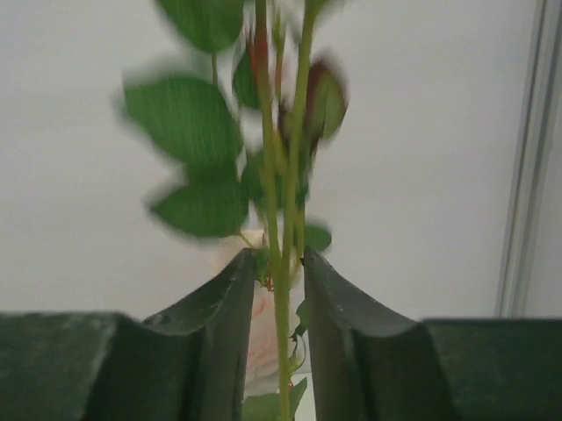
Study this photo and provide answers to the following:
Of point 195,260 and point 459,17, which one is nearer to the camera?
point 459,17

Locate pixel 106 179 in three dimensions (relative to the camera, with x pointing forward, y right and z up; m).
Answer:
(0.523, -0.269, 0.055)

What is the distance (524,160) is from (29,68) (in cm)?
73.4

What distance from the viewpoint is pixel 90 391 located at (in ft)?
0.099

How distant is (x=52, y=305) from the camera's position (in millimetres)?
598

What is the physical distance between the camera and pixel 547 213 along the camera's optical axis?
51.4cm

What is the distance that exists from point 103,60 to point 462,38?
496 mm

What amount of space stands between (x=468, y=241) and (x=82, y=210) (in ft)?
2.090

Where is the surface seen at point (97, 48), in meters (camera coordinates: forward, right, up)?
(0.460, -0.251, 0.226)

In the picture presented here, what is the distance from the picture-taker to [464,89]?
19.46 inches

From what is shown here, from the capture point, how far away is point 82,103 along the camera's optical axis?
0.484 meters

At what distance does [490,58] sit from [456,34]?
2.45 inches

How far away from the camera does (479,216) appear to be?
0.564 meters

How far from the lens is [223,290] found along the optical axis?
9.5 cm

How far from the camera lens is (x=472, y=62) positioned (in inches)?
18.97

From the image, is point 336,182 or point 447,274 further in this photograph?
point 447,274

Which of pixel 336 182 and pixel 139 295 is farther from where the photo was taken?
pixel 139 295

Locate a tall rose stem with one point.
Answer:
(283,290)
